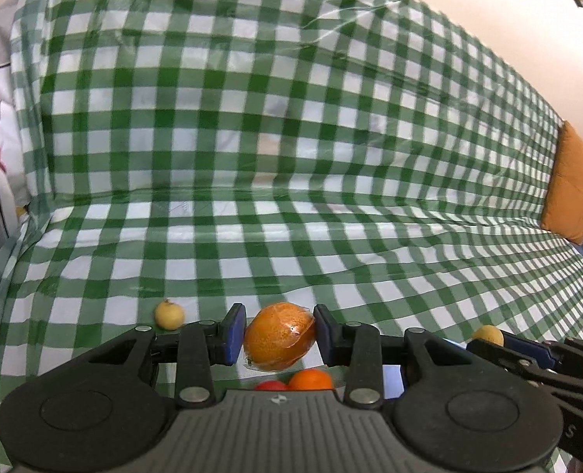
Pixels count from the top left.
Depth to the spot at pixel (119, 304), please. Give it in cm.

23.8cm

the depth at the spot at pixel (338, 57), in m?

0.376m

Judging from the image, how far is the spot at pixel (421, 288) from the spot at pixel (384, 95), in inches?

12.6in

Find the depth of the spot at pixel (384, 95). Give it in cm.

43.4cm

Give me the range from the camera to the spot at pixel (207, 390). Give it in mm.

60mm

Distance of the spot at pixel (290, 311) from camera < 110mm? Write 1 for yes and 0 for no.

0

